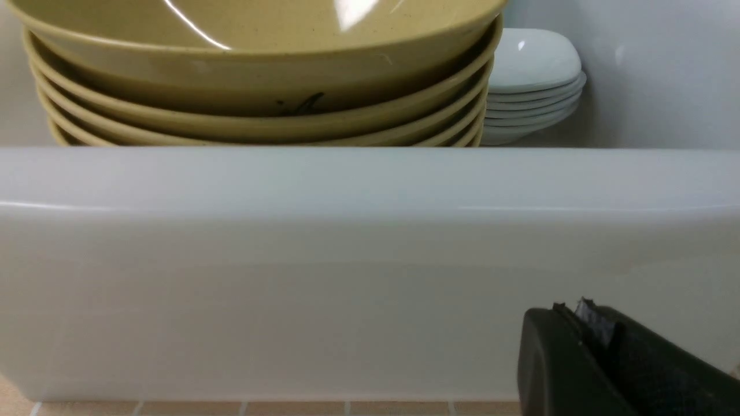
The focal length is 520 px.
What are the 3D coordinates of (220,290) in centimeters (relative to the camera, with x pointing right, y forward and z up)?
(-5.0, 17.3, -2.5)

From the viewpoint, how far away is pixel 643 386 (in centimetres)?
8.4

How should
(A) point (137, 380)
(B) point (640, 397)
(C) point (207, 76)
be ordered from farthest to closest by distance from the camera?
(A) point (137, 380) > (C) point (207, 76) > (B) point (640, 397)

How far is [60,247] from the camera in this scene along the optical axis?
131 millimetres

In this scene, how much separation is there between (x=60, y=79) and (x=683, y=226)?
20.9cm

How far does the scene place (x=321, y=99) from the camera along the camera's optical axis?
0.182 metres

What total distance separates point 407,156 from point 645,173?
6.3 centimetres

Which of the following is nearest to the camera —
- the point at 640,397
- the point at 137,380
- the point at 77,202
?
the point at 640,397

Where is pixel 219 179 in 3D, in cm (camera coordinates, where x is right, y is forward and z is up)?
(-3.9, 13.5, 0.9)

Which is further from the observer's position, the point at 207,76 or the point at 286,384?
the point at 286,384

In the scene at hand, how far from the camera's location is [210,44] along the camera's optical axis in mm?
310

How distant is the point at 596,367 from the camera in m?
0.089

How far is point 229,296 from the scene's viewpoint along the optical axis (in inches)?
6.92

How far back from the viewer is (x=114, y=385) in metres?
0.231

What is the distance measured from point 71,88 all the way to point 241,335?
11.0 centimetres

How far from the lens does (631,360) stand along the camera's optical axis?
0.297ft

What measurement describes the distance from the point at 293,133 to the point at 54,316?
106 mm

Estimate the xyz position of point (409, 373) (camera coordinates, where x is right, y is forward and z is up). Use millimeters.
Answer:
(16, 224, -68)

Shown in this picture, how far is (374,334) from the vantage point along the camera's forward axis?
19.7 cm

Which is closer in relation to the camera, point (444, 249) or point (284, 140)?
point (444, 249)

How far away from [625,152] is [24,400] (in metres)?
0.271

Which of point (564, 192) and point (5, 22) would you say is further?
point (5, 22)

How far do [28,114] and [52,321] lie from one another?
0.129 meters
